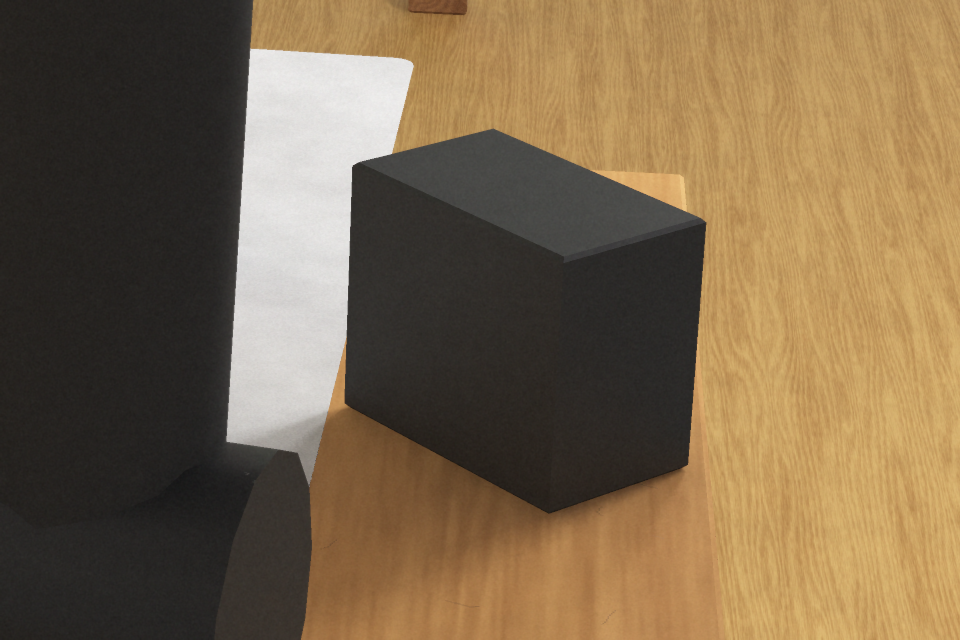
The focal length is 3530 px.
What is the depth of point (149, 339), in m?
0.725
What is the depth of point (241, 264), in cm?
133.3
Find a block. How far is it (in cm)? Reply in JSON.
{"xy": [523, 316], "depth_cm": 113.3}
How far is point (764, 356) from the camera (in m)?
3.689
